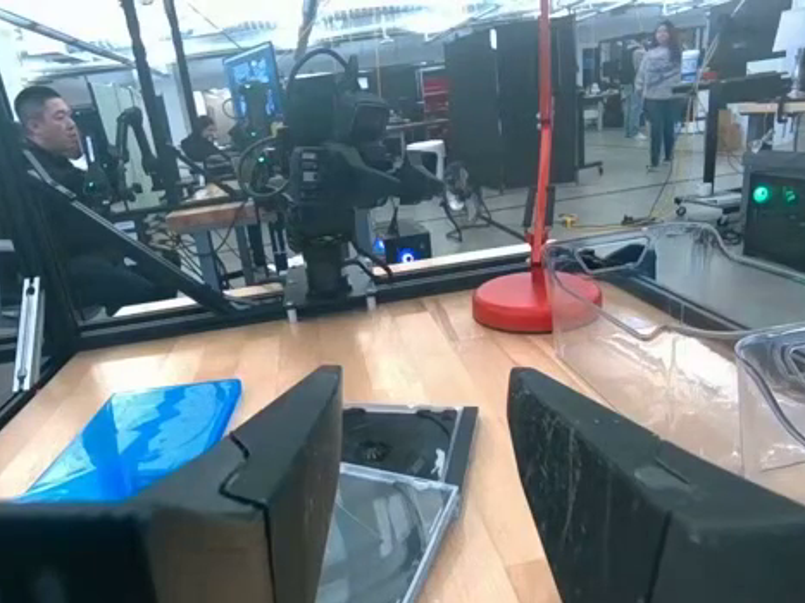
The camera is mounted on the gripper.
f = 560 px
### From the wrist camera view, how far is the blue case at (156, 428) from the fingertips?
0.445 metres

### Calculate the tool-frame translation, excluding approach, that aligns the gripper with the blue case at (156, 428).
0.202 metres left / 0.218 metres down

